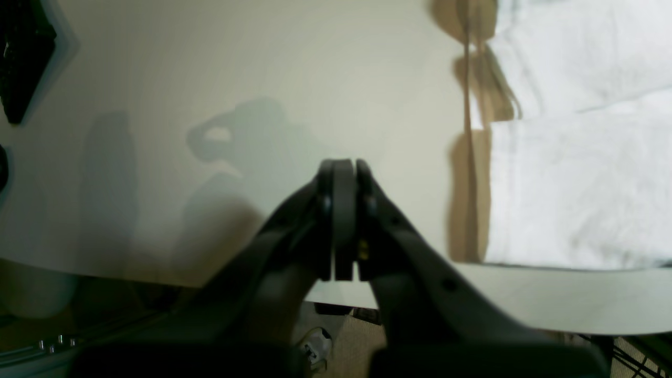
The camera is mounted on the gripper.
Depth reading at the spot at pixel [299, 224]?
8.7 centimeters.
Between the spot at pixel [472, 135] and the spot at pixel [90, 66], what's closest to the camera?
The spot at pixel [472, 135].
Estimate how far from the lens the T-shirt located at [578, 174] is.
16.5 centimeters.
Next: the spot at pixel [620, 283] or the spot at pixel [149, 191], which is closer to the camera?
The spot at pixel [620, 283].
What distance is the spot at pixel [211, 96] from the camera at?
25.1 centimeters.
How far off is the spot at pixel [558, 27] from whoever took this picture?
16.9 centimeters.
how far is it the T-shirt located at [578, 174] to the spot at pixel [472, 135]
6.2 centimeters.
